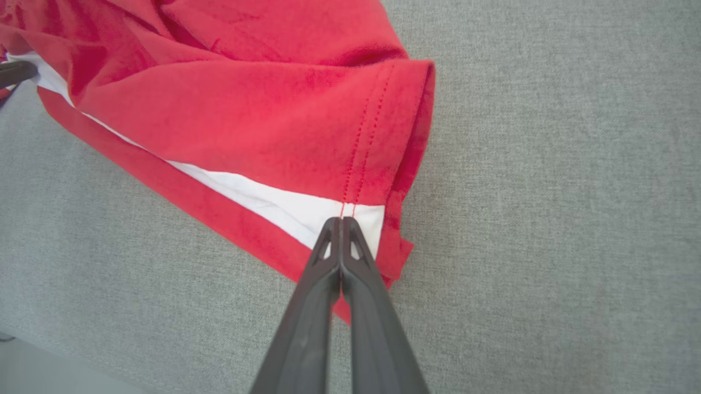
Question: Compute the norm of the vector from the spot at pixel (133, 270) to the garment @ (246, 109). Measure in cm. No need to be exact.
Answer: 13 centimeters.

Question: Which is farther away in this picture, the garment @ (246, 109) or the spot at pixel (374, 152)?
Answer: The garment @ (246, 109).

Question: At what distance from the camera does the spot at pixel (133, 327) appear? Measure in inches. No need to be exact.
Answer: 6 inches.

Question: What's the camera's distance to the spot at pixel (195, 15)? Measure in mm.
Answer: 134 millimeters.

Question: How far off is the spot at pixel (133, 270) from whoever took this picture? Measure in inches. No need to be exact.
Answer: 6 inches.

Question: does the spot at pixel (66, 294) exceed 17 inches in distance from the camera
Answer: No.

